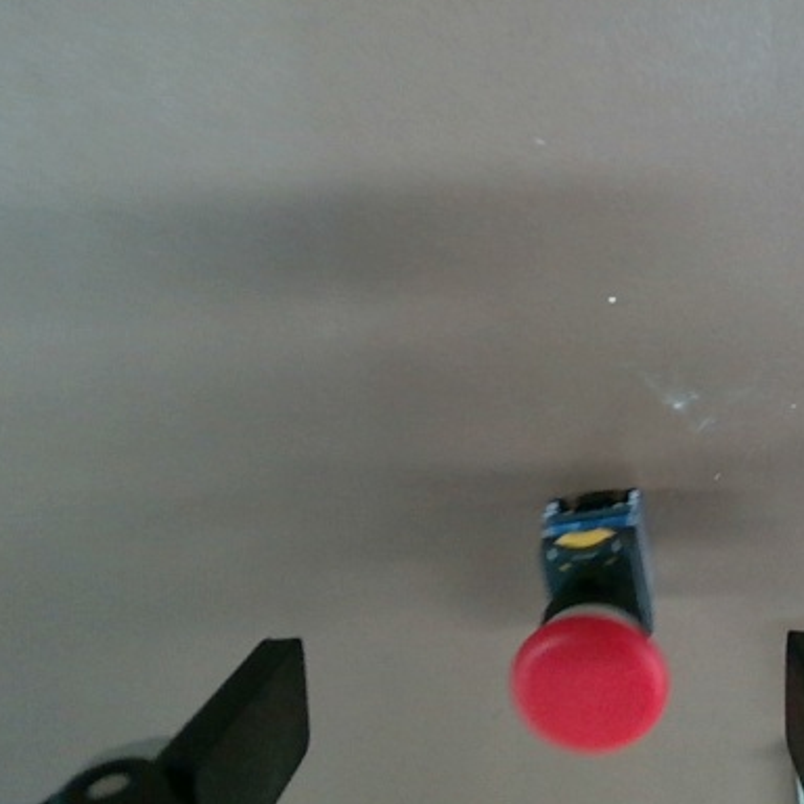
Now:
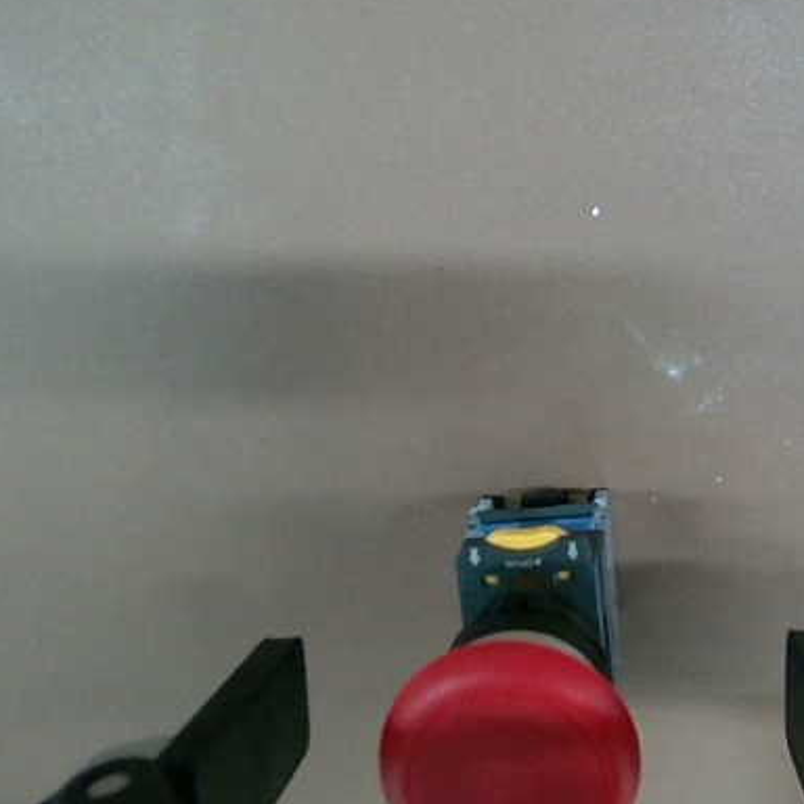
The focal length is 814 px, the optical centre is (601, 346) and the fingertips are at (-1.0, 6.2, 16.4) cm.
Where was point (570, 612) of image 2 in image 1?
[619, 583]
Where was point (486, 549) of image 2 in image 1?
[559, 549]
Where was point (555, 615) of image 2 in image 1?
[609, 588]
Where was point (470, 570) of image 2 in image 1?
[548, 562]
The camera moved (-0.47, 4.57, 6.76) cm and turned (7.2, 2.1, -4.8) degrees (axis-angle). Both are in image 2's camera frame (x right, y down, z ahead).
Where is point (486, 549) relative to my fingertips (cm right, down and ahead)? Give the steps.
Same point in image 1: (559, 549)
Lens distortion: small
Corrected for the turn = (559, 549) rotated by (-7.2, -2.1, 4.8) degrees = (505, 657)
Disparity in y = 657 - 549 = 108 px
Pixels from centre = 657 - 346 = 311 px
Depth = (focal length * move down - pixels from centre * move ahead) / disparity = (814 * 4.57 - 311 * 6.76) / 108 = (3719.98 - 2102.36) / 108 = 1617.62 / 108 = 15.0 cm
Right of the camera = (x - centre x) * depth / focal length = (486 - 601) * 15.0 / 814 = -2.1 cm
Down from the camera = (y - centre y) * depth / focal length = (549 - 346) * 15.0 / 814 = 3.7 cm
From the fingertips = (right, down, depth) - fingertips = (-2.1, 3.7, 15.0) - (-1.0, 6.2, 16.4) = (-1.1, -2.5, -1.4) cm
Between the fingers? no
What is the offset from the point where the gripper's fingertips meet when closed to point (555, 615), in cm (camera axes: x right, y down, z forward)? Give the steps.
Same point in image 1: (609, 588)
Lens distortion: small
Corrected for the turn = (609, 588) rotated by (-7.2, -2.1, 4.8) degrees = (553, 703)
Disparity in y = 703 - 615 = 88 px
Pixels from centre = 703 - 346 = 357 px
Depth = (focal length * move down - pixels from centre * move ahead) / disparity = (814 * 4.57 - 357 * 6.76) / 88 = (3719.98 - 2413.32) / 88 = 1306.66 / 88 = 14.8 cm
Right of the camera = (x - centre x) * depth / focal length = (555 - 601) * 14.8 / 814 = -0.8 cm
Down from the camera = (y - centre y) * depth / focal length = (615 - 346) * 14.8 / 814 = 4.9 cm
From the fingertips = (right, down, depth) - fingertips = (-0.8, 4.9, 14.8) - (-1.0, 6.2, 16.4) = (0.2, -1.3, -1.6) cm
Between the fingers? maybe
